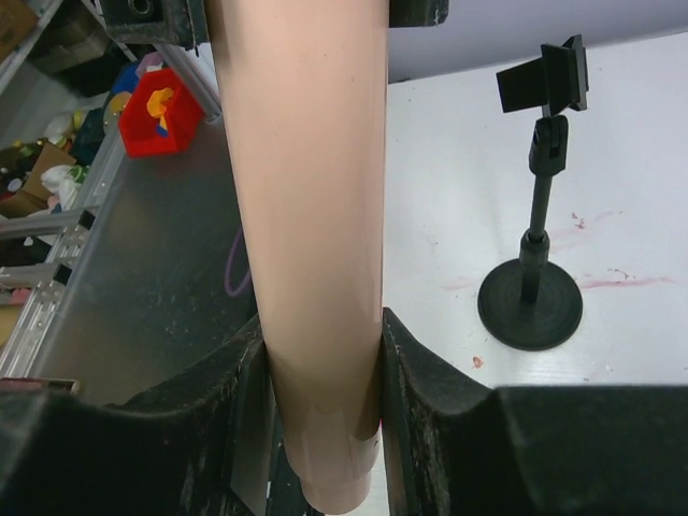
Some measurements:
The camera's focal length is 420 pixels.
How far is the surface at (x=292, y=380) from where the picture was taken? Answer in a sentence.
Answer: Along the camera's viewing axis, the surface at (x=292, y=380) is 11.0 cm out.
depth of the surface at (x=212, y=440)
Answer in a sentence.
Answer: Along the camera's viewing axis, the surface at (x=212, y=440) is 6.6 cm out.
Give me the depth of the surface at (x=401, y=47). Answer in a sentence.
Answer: Seen from the camera, the surface at (x=401, y=47) lies at a depth of 71.7 cm.
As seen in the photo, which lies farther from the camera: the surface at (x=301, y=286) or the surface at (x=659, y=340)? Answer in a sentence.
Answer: From the camera's viewpoint, the farther of the surface at (x=301, y=286) and the surface at (x=659, y=340) is the surface at (x=659, y=340).
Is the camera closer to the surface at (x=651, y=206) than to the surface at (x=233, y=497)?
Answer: no
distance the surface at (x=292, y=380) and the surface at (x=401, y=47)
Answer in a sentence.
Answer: The real-world distance between the surface at (x=292, y=380) and the surface at (x=401, y=47) is approximately 73.1 cm.
